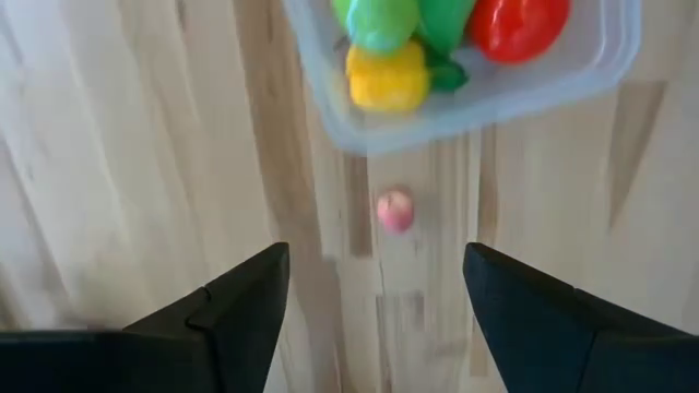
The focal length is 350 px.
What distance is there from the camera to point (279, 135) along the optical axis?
0.924 feet

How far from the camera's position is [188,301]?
0.07 m

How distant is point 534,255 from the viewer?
0.30 meters

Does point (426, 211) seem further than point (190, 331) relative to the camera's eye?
Yes

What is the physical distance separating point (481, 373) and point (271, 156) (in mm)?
304

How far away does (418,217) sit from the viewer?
29.4cm

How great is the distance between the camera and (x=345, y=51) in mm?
255

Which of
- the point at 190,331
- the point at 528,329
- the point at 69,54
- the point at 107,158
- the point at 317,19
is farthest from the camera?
the point at 107,158

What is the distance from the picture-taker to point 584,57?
0.24m

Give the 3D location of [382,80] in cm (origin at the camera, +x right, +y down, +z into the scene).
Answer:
(1.8, -7.3, 21.5)

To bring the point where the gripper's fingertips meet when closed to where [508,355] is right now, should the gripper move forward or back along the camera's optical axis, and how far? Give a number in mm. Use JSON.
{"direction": "back", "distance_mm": 25}

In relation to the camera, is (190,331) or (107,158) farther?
(107,158)

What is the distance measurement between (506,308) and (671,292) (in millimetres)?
335

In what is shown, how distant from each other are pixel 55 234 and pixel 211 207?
0.556ft

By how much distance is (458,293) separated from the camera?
0.33m

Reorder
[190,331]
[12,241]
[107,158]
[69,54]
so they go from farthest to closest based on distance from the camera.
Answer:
[12,241] → [107,158] → [69,54] → [190,331]

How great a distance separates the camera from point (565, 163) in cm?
26.8

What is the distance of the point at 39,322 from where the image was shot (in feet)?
1.27

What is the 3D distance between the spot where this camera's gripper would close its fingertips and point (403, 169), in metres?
0.18

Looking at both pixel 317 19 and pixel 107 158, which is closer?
pixel 317 19

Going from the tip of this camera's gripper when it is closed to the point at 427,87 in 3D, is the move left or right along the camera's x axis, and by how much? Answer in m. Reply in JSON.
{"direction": "right", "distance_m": 0.038}

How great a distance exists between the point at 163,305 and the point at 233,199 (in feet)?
0.51

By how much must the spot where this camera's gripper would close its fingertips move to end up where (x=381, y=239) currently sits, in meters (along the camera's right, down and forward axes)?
(0.015, 0.015, 0.196)

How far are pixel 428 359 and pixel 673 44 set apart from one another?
12.88 inches

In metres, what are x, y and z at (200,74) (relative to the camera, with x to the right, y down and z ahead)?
(-0.117, -0.096, 0.270)

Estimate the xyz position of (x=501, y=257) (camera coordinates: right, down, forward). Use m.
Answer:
(0.040, 0.015, 0.095)
